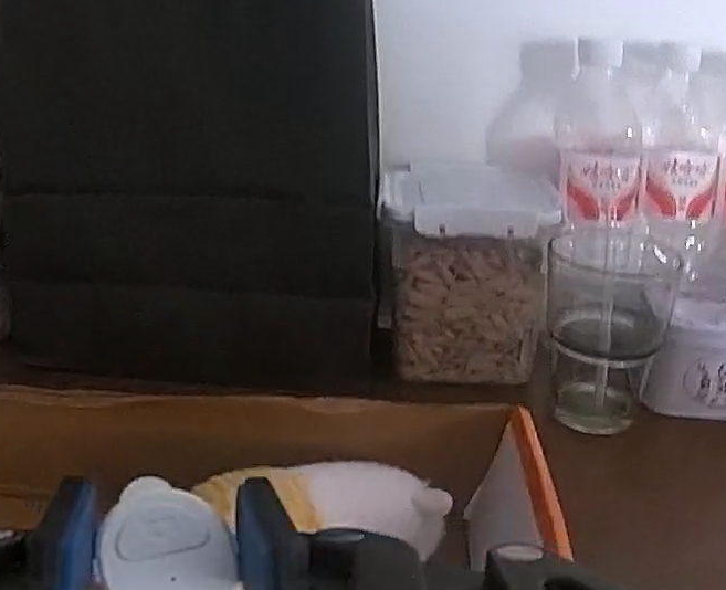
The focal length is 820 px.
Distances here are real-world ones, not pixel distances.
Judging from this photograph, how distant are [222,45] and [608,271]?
0.966ft

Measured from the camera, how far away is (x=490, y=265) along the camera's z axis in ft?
1.722

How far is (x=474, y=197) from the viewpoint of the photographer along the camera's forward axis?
0.528 meters

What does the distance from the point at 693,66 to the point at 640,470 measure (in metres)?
0.285

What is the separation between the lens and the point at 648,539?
1.336 feet

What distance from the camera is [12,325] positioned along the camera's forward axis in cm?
61.2

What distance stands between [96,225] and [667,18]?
444 mm

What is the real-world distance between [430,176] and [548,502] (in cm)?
31.2

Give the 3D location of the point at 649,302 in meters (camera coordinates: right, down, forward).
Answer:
(0.197, 0.004, 0.538)

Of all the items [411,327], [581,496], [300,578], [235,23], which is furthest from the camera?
[411,327]

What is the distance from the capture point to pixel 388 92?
60.1 cm

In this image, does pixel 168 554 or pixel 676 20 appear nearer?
pixel 168 554

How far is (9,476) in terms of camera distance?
1.343 feet

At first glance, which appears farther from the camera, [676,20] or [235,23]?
[676,20]

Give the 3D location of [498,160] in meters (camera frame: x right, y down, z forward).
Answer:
(0.105, -0.100, 0.613)

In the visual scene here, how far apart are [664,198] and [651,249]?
3.7 cm

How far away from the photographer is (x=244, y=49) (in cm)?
48.6

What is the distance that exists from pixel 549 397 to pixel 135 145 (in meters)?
0.321

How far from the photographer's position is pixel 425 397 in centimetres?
54.2

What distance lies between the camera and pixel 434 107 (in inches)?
23.77

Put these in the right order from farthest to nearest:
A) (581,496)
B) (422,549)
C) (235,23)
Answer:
(235,23)
(581,496)
(422,549)

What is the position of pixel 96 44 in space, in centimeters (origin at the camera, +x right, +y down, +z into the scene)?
(-16.7, -16.4, 49.5)
